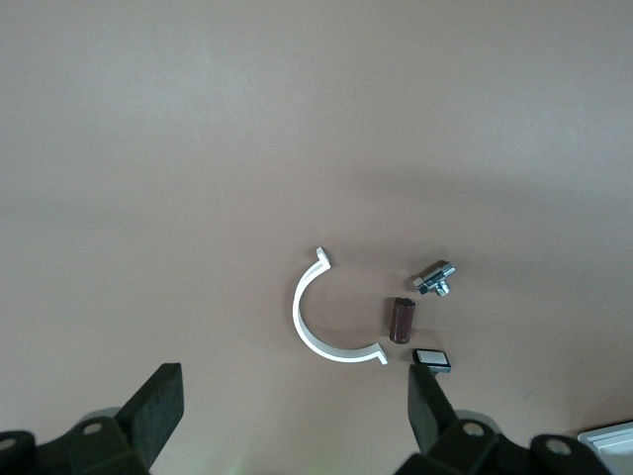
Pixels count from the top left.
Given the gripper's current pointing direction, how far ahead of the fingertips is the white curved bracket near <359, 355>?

39.3 centimeters

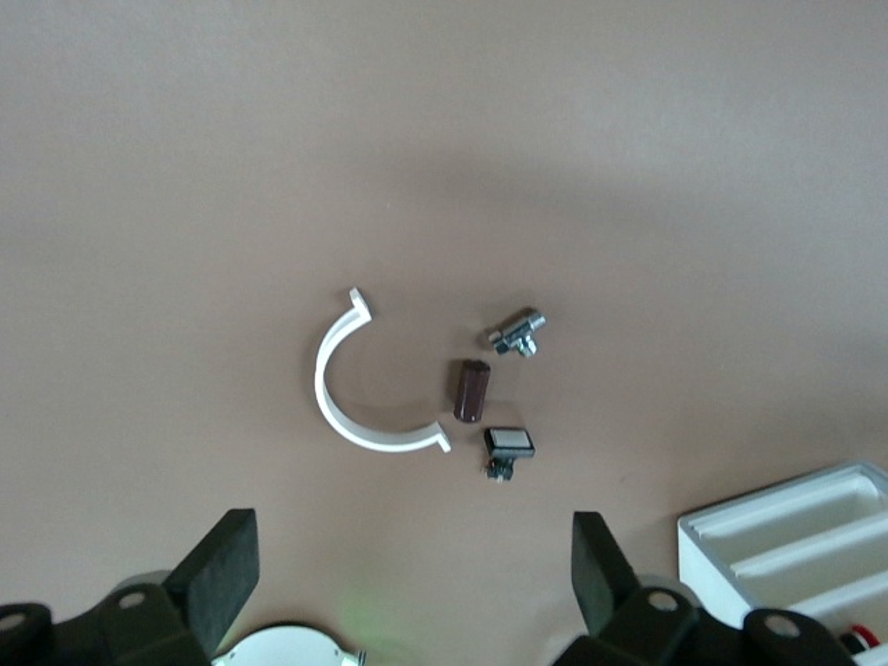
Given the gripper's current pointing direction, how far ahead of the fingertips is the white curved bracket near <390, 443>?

39.3 centimeters

